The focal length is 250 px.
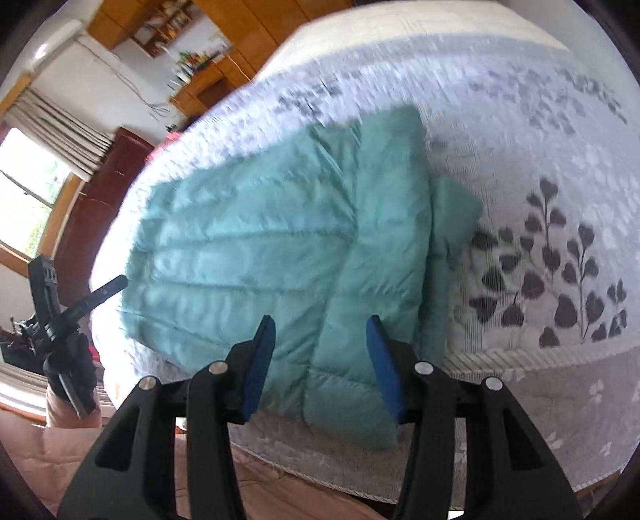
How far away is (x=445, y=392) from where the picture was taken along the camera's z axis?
66 mm

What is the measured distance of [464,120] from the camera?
250 mm

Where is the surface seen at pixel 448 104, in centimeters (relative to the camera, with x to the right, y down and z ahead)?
(19.0, -23.2, 26.9)

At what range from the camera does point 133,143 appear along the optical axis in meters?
1.866

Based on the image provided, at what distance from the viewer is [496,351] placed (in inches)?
6.68

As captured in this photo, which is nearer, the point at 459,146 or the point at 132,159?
the point at 459,146

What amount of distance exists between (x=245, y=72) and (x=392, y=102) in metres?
2.526

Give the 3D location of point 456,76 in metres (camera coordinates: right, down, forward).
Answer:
(0.228, -0.307, 0.268)

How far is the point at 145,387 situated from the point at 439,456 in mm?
96

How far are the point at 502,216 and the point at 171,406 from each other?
0.968ft

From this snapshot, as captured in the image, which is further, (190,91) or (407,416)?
(190,91)

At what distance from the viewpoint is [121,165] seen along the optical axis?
1783mm

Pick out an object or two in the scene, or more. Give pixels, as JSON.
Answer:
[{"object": "window", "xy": [28, 200]}, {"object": "dark wooden headboard", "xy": [103, 208]}]

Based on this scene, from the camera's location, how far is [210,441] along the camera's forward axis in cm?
4.7

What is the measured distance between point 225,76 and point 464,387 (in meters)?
2.997

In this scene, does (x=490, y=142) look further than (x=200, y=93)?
No

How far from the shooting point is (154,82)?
6.385ft

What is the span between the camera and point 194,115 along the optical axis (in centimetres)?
242.2
